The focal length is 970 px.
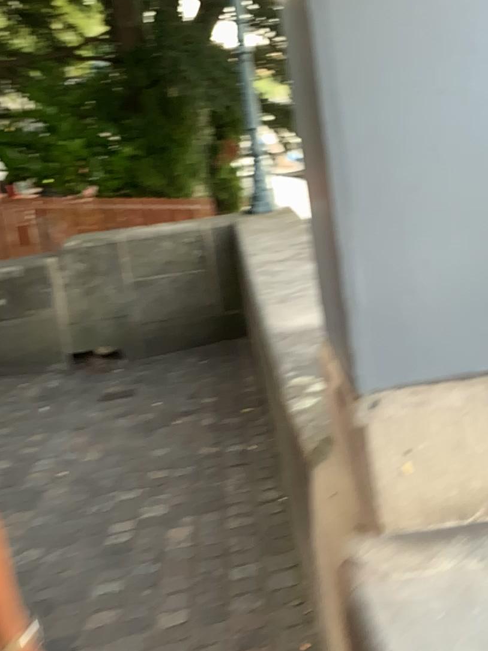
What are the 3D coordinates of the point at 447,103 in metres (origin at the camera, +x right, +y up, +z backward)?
(0.30, 0.33, -1.40)

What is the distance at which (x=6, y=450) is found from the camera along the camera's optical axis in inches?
181

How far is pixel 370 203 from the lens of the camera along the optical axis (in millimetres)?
1429

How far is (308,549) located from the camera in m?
2.17

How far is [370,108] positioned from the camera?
140 centimetres

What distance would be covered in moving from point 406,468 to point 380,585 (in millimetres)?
202

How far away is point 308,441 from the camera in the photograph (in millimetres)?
2073

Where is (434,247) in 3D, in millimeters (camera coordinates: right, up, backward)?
(287, 117, -1451)

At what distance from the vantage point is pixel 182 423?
457 centimetres

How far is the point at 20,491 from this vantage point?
4027 mm

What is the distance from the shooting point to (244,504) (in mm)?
3475

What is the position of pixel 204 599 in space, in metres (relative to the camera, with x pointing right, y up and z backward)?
(-0.11, -0.79, -2.83)

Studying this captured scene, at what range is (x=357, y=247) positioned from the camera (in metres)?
1.44
